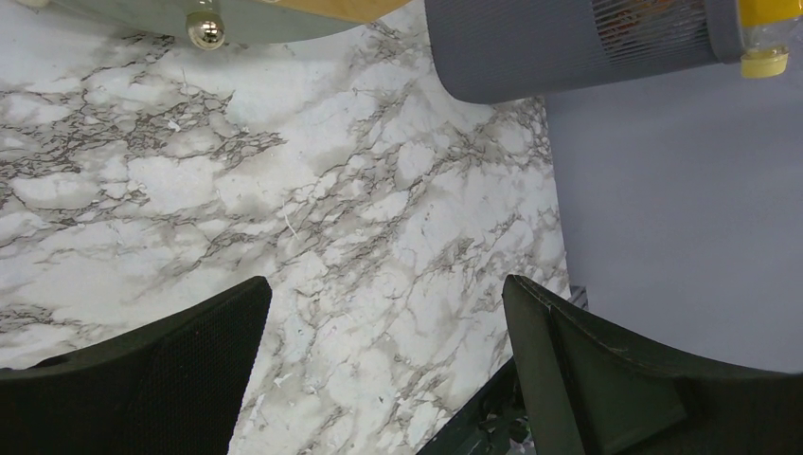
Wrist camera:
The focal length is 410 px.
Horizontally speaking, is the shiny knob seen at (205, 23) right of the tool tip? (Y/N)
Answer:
N.
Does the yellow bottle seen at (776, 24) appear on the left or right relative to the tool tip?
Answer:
right
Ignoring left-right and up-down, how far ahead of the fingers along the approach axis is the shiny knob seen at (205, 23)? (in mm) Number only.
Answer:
182
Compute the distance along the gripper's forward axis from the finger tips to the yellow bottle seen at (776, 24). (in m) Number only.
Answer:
0.255
